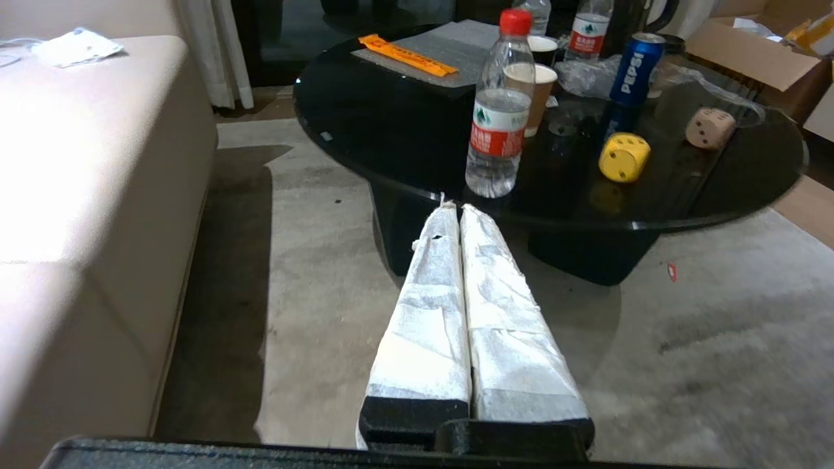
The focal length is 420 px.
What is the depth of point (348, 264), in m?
1.063
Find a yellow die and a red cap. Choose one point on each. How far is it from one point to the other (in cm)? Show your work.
Yellow die: pixel (623, 157), depth ≈ 56.4 cm
Red cap: pixel (517, 18), depth ≈ 42.4 cm
Difference across the image ≈ 21.0 cm
Depth difference = 56.4 − 42.4 = 14.0 cm
Straight-line distance = √(difference across the image² + depth difference²) = √(21.0² + 14.0²) = 25.2 cm
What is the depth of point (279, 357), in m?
0.854
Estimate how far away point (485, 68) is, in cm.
46.8
